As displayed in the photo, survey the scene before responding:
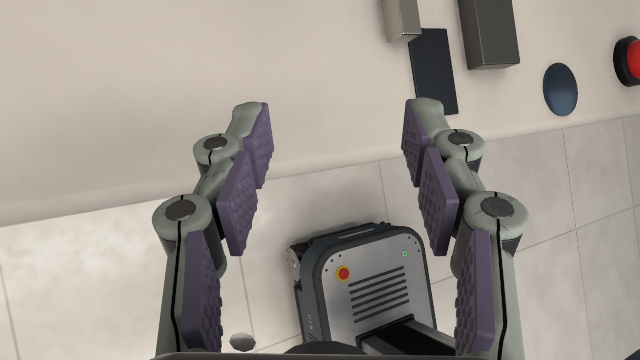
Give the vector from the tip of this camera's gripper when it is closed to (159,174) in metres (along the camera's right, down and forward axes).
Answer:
(-0.121, 0.008, 0.130)

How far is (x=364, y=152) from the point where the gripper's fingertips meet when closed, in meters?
0.212

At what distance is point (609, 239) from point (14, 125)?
8.895ft

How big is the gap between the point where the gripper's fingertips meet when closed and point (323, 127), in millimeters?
193

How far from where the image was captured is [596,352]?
6.828 ft

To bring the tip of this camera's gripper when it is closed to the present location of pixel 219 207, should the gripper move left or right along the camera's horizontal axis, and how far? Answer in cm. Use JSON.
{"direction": "left", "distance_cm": 3.3}

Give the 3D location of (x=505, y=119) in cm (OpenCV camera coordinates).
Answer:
(21.3, -7.0, 43.3)

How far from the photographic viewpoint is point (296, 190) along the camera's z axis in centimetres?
132.1

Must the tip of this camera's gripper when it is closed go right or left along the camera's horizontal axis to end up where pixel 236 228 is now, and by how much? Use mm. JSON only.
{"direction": "left", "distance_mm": 30}

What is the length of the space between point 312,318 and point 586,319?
176.3cm

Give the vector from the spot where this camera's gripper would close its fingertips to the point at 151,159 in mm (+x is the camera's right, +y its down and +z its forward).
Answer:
(-126, -3, 128)

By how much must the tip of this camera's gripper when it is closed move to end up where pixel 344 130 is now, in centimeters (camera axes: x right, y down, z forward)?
(1.6, -3.3, 19.9)

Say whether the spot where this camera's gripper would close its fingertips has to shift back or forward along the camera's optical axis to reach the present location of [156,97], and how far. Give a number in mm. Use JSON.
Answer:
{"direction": "forward", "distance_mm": 131}

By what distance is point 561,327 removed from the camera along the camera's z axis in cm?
195.2

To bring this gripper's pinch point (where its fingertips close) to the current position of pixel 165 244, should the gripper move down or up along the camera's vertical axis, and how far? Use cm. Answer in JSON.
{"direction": "down", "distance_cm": 2.8}

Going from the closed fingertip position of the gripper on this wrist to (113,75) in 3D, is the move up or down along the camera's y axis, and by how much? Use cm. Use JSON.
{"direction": "up", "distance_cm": 6.0}

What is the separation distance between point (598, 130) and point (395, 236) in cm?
172.4

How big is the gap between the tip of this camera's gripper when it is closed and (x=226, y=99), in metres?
0.179

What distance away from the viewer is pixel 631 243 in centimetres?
227.6

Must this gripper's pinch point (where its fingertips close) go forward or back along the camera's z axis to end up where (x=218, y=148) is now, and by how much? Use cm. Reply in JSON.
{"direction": "back", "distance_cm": 2.0}
